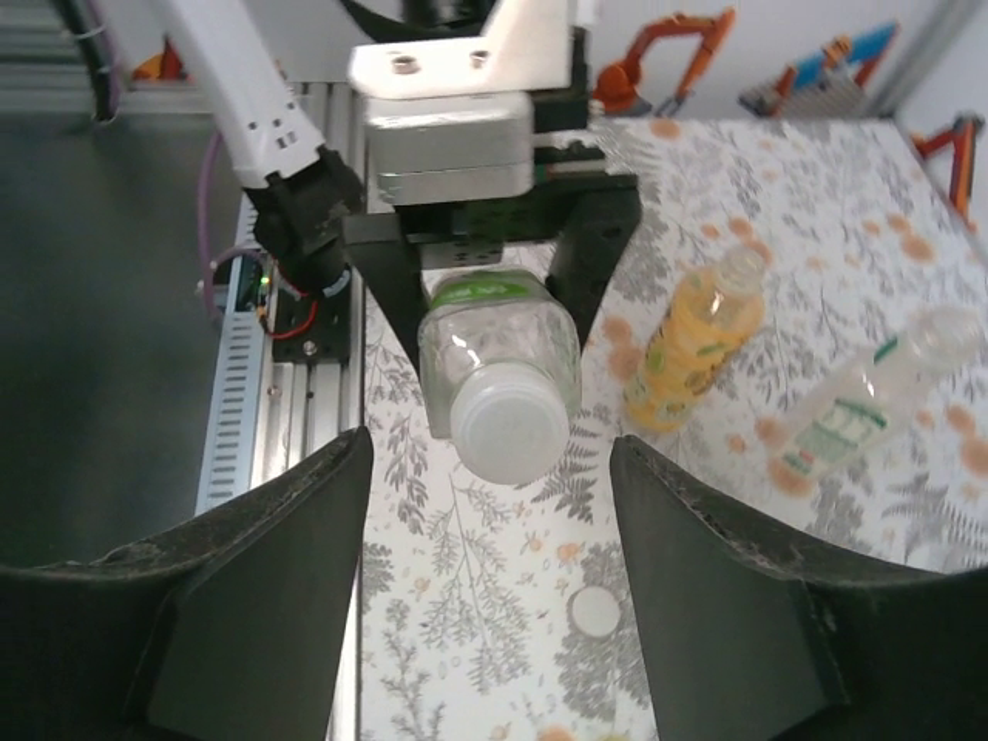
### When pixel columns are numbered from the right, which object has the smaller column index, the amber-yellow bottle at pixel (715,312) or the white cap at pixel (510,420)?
the amber-yellow bottle

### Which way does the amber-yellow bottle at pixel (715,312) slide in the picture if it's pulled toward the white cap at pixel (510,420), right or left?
left

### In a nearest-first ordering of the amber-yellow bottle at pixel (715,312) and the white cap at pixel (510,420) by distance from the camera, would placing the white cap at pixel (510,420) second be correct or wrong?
wrong

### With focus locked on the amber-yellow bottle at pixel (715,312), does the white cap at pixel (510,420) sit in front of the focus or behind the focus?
in front of the focus

